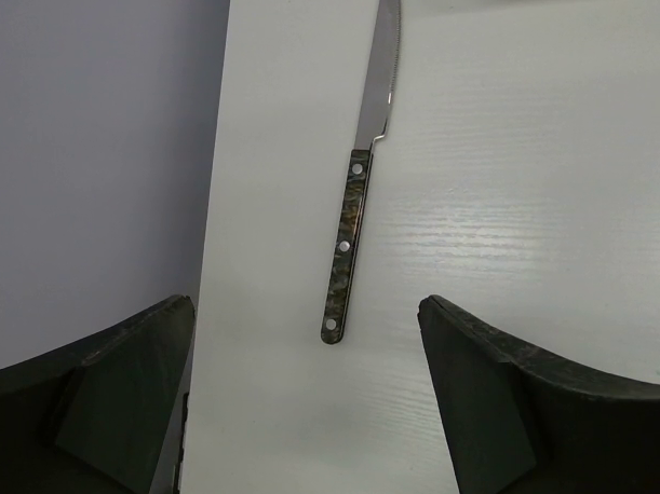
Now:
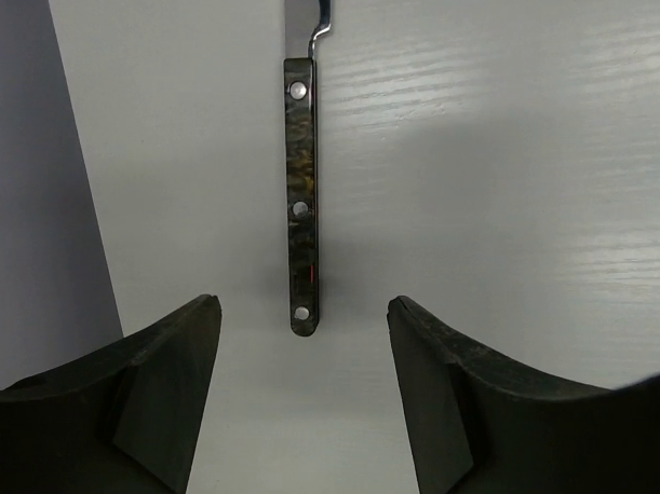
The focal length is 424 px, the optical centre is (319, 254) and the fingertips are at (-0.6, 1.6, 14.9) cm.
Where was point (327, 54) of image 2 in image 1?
[382, 153]
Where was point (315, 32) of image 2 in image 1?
[375, 137]
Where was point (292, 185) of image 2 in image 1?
[342, 229]
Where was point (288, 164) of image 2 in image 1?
[342, 214]
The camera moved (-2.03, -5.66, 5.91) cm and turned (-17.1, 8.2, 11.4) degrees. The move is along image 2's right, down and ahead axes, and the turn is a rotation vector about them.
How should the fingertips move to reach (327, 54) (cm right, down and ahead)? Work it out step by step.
In image 1: (382, 153)
Lens distortion: small
With the camera's turn undone = (382, 153) rotated by (17.1, -8.2, -11.4) degrees = (288, 0)
Disparity in y = 0 − 54 = -54 px
Pixels from centre = 0 − 254 = -254 px
Depth = (focal length × move down − pixels from centre × move ahead) / disparity = (424 × (-5.66) − (-254) × 5.91) / (-54) = (-2399.84 − (-1501.14)) / (-54) = -898.7 / (-54) = 16.6 cm
Right of the camera = (x − centre x) × depth / focal length = (327 − 319) × 16.6 / 424 = 0.3 cm
Down from the camera = (y − centre y) × depth / focal length = (54 − 254) × 16.6 / 424 = -7.8 cm
From the fingertips = (right, down, depth) − fingertips = (0.3, -7.8, 16.6) − (-0.6, 1.6, 14.9) = (0.9, -9.4, 1.7) cm
Between the fingers? no
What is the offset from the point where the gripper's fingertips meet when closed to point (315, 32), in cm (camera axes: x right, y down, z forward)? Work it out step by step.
In image 1: (375, 137)
Lens distortion: small
With the camera's turn undone = (375, 137) rotated by (17.1, -8.2, -11.4) degrees = (276, -19)
Disparity in y = -19 − 32 = -51 px
Pixels from centre = -19 − 254 = -273 px
Depth = (focal length × move down − pixels from centre × move ahead) / disparity = (424 × (-5.66) − (-273) × 5.91) / (-51) = (-2399.84 − (-1613.43)) / (-51) = -786.41 / (-51) = 15.4 cm
Right of the camera = (x − centre x) × depth / focal length = (315 − 319) × 15.4 / 424 = -0.1 cm
Down from the camera = (y − centre y) × depth / focal length = (32 − 254) × 15.4 / 424 = -8.1 cm
From the fingertips = (right, down, depth) − fingertips = (-0.1, -8.1, 15.4) − (-0.6, 1.6, 14.9) = (0.5, -9.7, 0.5) cm
Between the fingers? no
